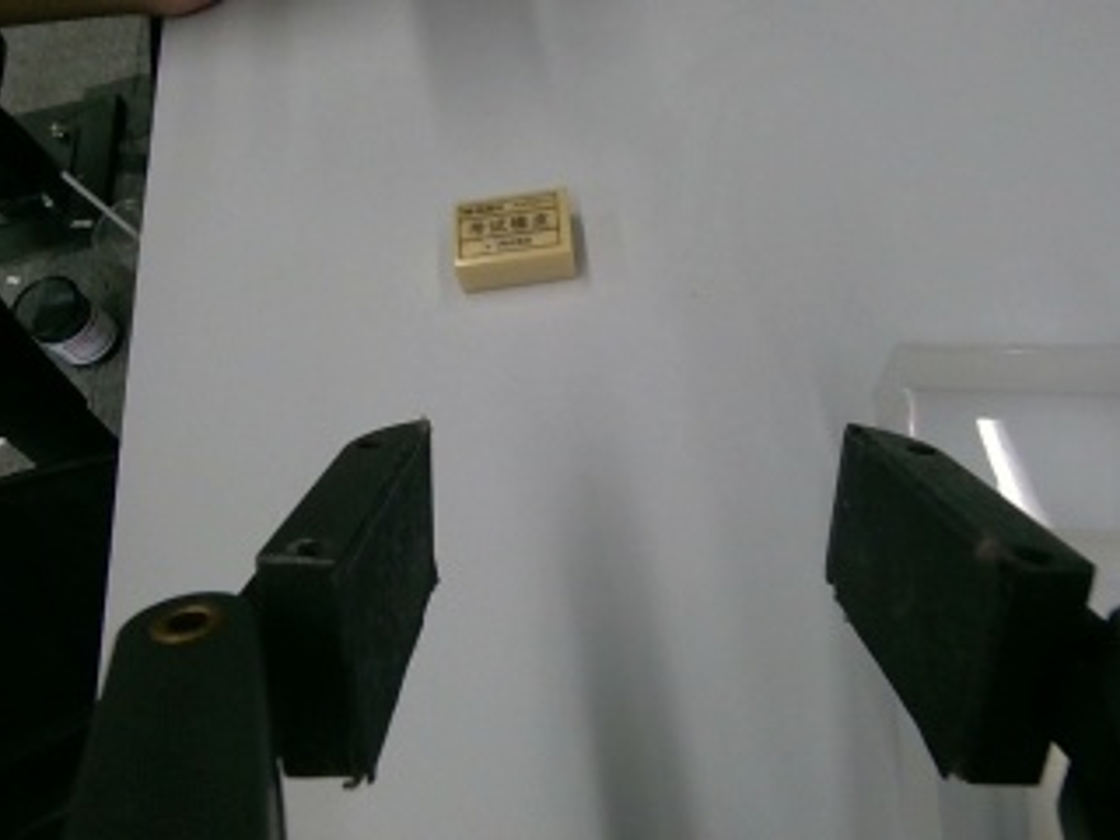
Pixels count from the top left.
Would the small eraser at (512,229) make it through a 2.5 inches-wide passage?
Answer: yes
